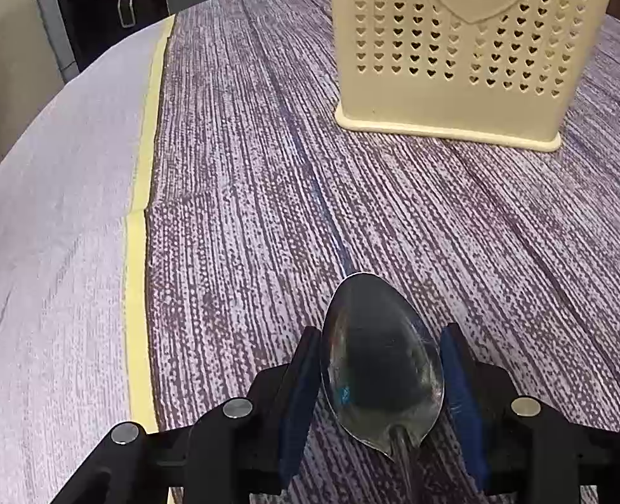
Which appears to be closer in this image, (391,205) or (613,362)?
(613,362)

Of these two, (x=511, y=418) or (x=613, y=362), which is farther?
(x=613, y=362)

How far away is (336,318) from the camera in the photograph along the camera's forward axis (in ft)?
0.386

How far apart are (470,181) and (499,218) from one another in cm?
2.6

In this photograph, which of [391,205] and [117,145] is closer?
[391,205]

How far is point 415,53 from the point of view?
0.166 meters

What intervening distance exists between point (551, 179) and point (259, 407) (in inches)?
6.97

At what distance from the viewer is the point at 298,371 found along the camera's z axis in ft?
0.321

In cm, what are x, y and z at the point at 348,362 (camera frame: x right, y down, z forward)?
(1.0, 3.2, 11.1)

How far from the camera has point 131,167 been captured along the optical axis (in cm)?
21.2

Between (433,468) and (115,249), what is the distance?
16.4 centimetres

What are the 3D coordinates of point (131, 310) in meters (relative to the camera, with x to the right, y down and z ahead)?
(-0.077, 0.025, 0.152)

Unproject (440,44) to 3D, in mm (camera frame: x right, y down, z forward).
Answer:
(58, -98, 157)

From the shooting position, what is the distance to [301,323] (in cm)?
14.1

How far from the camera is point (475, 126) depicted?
0.619ft

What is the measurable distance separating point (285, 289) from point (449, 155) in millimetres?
110

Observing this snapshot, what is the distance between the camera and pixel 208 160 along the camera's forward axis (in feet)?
0.677

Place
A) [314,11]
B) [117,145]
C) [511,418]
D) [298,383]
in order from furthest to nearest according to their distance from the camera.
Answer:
[314,11], [117,145], [298,383], [511,418]

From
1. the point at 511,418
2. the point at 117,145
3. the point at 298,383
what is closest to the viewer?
the point at 511,418

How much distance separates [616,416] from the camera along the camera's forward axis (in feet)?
0.319

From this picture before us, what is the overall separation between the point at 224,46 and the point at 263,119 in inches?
5.54

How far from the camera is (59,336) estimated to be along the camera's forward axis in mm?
148

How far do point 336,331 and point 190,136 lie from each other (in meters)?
0.164
